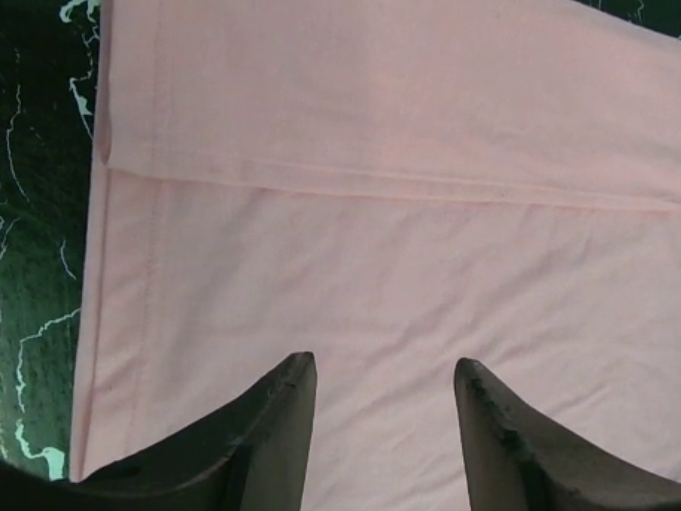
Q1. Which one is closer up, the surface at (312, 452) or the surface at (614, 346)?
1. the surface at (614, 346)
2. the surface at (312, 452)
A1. 2

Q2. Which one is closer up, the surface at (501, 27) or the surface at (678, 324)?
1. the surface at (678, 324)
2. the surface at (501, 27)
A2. 2

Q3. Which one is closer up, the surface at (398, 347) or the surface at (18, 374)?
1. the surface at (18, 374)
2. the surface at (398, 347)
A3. 1

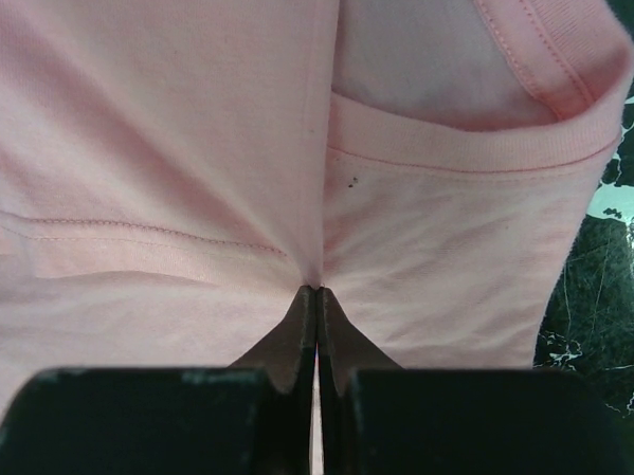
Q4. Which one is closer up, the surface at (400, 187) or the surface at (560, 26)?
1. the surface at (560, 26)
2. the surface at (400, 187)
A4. 1

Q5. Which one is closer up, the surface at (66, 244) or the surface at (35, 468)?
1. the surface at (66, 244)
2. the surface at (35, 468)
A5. 2

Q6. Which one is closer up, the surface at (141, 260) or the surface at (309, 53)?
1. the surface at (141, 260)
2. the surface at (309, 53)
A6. 2

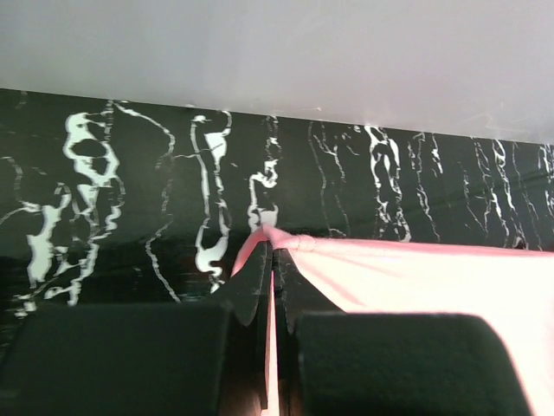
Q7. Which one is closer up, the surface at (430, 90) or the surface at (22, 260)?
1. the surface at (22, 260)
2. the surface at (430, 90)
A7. 1

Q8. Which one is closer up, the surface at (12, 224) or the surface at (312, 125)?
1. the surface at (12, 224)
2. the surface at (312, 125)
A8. 1

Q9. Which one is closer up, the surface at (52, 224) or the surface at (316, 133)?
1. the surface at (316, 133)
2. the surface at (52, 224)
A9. 2

